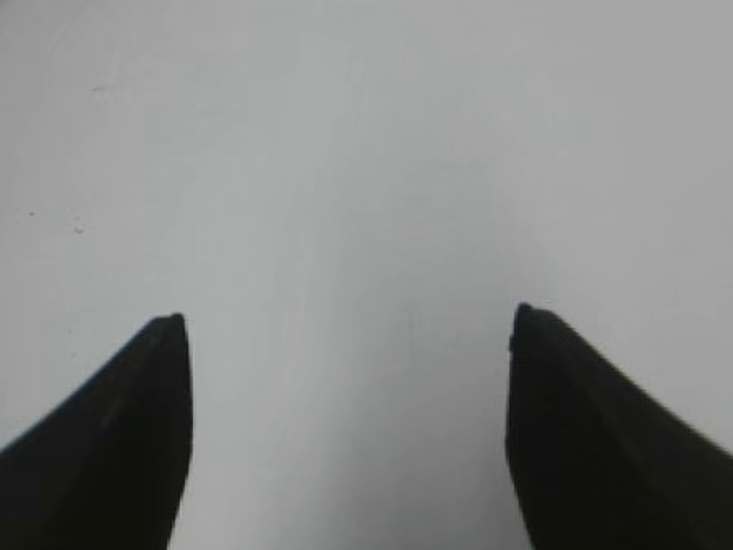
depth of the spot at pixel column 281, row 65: 18.0 inches
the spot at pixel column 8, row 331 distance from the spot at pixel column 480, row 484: 9.0 inches
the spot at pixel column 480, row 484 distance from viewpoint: 13.5 inches
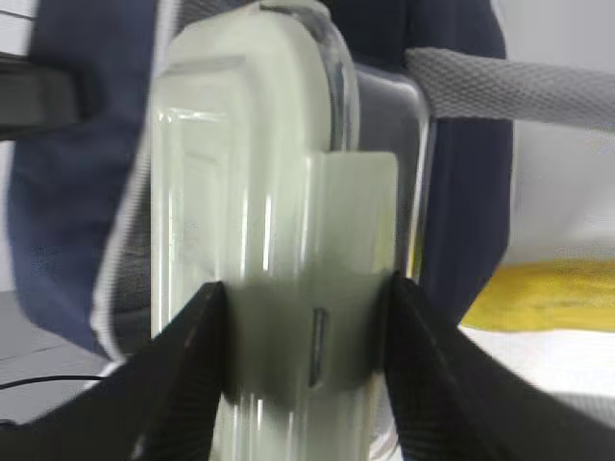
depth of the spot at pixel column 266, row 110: 3.8 inches
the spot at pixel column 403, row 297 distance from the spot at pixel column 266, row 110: 2.0 inches
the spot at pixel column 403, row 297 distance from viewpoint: 4.1 inches
